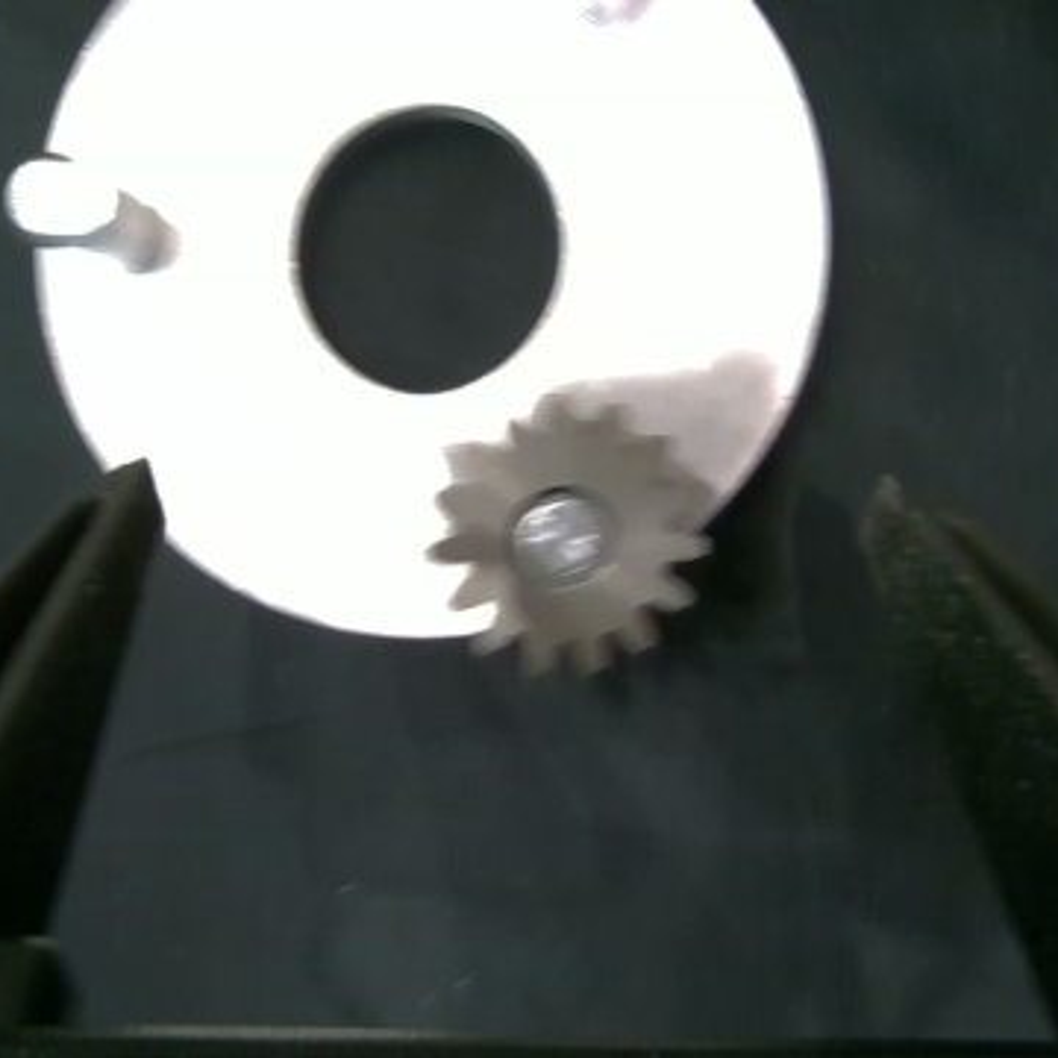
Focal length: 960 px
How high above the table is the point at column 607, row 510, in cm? 4.2
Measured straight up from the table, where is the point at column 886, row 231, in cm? 0.0
